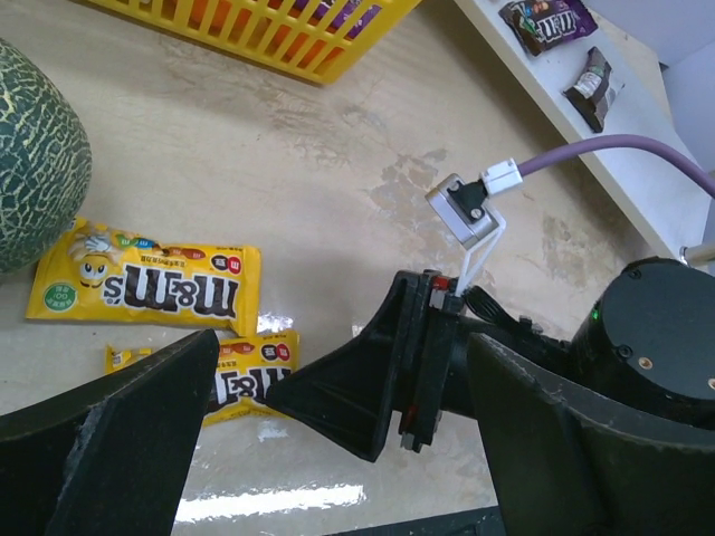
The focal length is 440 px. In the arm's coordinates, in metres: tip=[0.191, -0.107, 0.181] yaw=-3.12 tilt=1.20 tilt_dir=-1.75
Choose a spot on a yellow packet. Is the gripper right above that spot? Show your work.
Yellow packet: at (107, 274)
Where the gripper would land: (240, 374)
Error right in the picture ~ -0.081 m
Error up in the picture ~ 0.055 m
Picture right, in the arm's axes = (cos(yaw), sin(yaw)) = (cos(-3.12), sin(-3.12)) = (-1.000, -0.022)
Picture up, in the arm's axes = (-sin(yaw), cos(yaw)) = (0.022, -1.000)
Move = error right * picture right + error up * picture up = -0.081 * (-1.000, -0.022) + 0.055 * (0.022, -1.000) = (0.082, -0.053) m
New position = tip + move = (0.191, -0.107) + (0.082, -0.053) = (0.273, -0.160) m
Length of the move = sqrt(0.082**2 + (-0.053)**2) = 0.098 m
Lined up (within 0.02 m)? 0.098 >= 0.02, so no
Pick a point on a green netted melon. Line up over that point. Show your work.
Green netted melon: at (46, 156)
Where the gripper would land: (240, 374)
Error right in the picture ~ -0.106 m
Error up in the picture ~ 0.080 m
Picture right, in the arm's axes = (cos(yaw), sin(yaw)) = (cos(-3.12), sin(-3.12)) = (-1.000, -0.022)
Picture up, in the arm's axes = (-sin(yaw), cos(yaw)) = (0.022, -1.000)
Move = error right * picture right + error up * picture up = -0.106 * (-1.000, -0.022) + 0.080 * (0.022, -1.000) = (0.108, -0.078) m
New position = tip + move = (0.191, -0.107) + (0.108, -0.078) = (0.299, -0.185) m
Length of the move = sqrt(0.108**2 + (-0.078)**2) = 0.133 m
Lined up before the move (within 0.02 m)? 0.133 >= 0.02, so no
